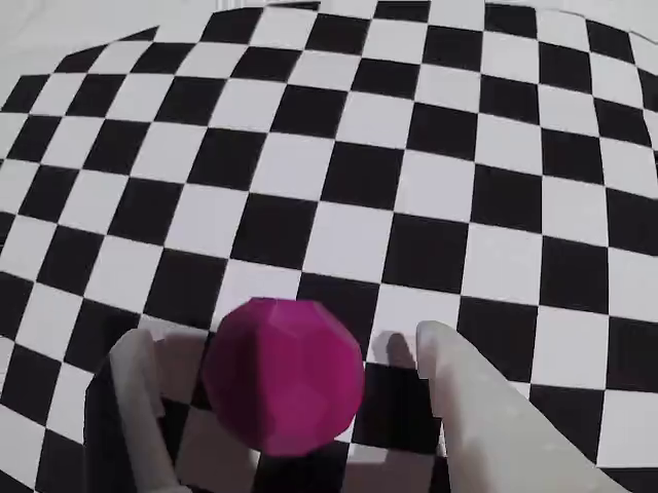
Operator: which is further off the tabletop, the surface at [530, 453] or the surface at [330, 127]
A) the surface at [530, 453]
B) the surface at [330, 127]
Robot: A
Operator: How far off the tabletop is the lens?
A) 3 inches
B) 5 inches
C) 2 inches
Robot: B
